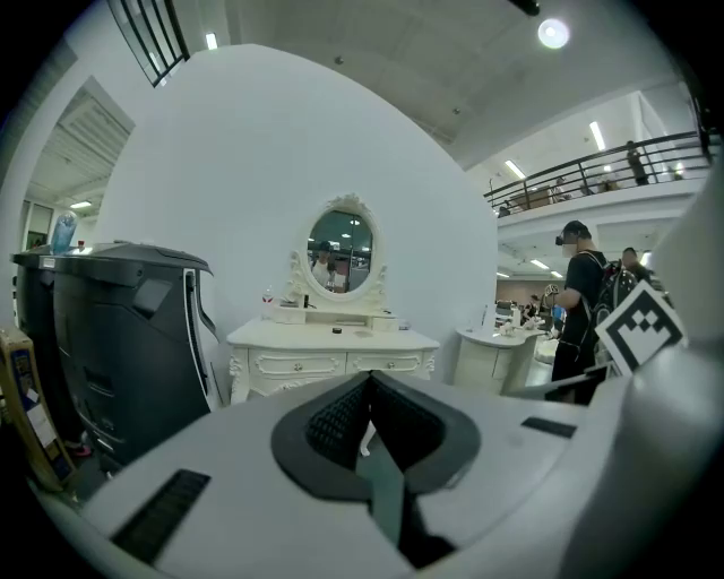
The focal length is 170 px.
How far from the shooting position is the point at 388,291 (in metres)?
1.162

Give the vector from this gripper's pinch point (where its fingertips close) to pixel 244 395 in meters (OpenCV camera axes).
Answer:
(-0.509, 0.395, 0.454)

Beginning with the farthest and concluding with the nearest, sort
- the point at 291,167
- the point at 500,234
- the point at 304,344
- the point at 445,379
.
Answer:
the point at 500,234
the point at 445,379
the point at 291,167
the point at 304,344

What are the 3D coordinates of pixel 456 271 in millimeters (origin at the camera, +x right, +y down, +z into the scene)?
(803, -148, 1382)

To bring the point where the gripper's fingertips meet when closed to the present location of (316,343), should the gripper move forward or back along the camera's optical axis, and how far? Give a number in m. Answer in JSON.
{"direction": "forward", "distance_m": 0.561}

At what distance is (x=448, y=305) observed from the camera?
1.361m

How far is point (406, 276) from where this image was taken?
120.8cm

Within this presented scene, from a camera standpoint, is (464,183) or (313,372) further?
(464,183)

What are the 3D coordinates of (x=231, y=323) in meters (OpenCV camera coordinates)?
(-0.764, 0.202, 0.829)

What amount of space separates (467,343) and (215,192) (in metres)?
1.974

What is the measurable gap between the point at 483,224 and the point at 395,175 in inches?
43.47

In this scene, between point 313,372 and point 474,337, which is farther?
point 474,337

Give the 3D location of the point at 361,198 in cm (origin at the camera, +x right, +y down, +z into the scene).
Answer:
(-1.9, -61.0, 107.2)

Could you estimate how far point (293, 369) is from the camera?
61.0 centimetres

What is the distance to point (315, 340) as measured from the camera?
0.692 meters

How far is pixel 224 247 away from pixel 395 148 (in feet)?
4.673

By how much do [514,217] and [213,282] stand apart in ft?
14.331

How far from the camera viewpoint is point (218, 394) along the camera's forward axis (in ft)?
1.965

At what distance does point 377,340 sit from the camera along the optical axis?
0.797 metres

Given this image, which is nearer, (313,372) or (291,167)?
(313,372)

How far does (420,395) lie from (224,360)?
1108 millimetres

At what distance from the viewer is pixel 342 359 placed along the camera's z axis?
695 mm

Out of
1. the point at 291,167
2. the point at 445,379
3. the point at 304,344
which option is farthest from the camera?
the point at 445,379

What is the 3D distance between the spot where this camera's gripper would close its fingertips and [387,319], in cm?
90.1

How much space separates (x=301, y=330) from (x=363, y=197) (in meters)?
0.928

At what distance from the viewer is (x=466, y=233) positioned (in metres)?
1.429

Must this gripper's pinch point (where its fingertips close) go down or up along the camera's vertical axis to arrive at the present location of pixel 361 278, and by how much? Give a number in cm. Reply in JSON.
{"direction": "up", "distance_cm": 12.2}
